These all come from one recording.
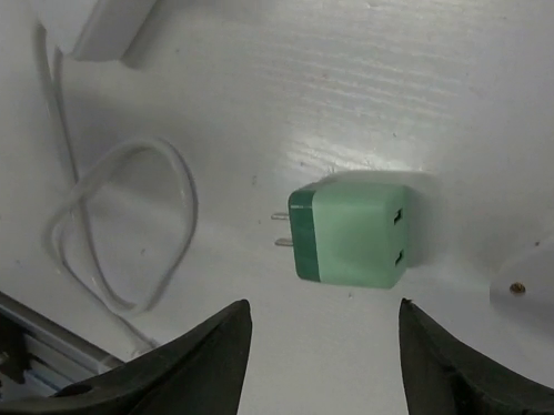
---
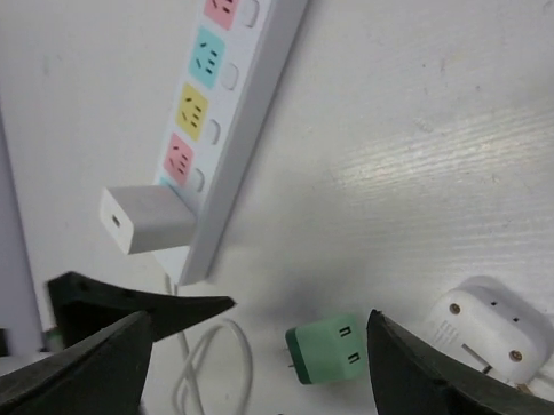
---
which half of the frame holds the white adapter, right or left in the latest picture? Right
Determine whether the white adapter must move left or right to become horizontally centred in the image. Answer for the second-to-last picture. Right
